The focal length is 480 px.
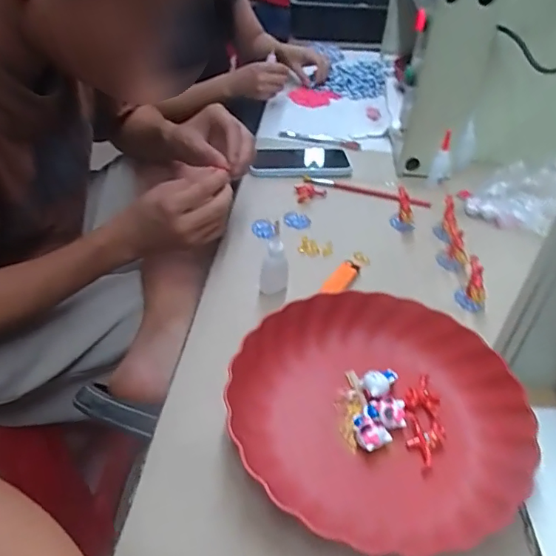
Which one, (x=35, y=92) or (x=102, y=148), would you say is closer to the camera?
(x=35, y=92)

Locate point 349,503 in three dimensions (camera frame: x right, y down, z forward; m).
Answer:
(0.056, 0.176, 0.377)

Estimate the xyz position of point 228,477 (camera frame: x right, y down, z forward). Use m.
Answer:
(-0.040, 0.162, 0.391)

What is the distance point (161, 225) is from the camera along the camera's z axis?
0.538 m

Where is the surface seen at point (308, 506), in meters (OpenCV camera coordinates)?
(0.024, 0.177, 0.374)

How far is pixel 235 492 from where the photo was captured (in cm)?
38.5

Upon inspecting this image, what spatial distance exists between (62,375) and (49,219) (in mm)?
209

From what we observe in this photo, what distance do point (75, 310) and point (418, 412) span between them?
1.451 ft

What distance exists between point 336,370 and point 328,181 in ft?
1.228

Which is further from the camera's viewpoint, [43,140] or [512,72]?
[512,72]

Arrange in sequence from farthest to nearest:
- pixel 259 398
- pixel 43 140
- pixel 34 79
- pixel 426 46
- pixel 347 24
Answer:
1. pixel 347 24
2. pixel 426 46
3. pixel 43 140
4. pixel 34 79
5. pixel 259 398

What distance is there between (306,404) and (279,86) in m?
0.718

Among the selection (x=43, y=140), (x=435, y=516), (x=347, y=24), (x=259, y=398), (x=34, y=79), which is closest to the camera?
(x=435, y=516)

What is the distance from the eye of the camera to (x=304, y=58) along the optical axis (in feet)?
3.606

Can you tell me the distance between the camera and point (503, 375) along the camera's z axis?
1.397 ft

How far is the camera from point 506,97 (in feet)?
2.405

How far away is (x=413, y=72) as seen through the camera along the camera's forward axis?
716mm

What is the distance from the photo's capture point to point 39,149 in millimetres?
591

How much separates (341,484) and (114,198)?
57.6 centimetres

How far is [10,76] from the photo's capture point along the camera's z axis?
47.8 cm

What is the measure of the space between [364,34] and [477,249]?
3.066 feet

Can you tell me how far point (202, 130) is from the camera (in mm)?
618

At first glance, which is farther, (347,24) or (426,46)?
(347,24)
